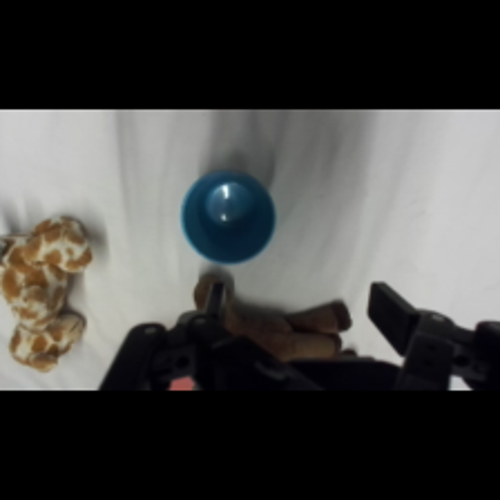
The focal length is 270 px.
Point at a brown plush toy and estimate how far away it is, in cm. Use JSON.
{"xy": [280, 322], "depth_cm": 31.1}
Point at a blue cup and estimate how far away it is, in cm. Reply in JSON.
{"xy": [228, 217], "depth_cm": 29.2}
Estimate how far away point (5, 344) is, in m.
0.342
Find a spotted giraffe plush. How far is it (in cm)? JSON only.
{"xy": [43, 293], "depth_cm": 25.0}
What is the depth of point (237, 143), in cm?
28.3
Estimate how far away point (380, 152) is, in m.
0.290
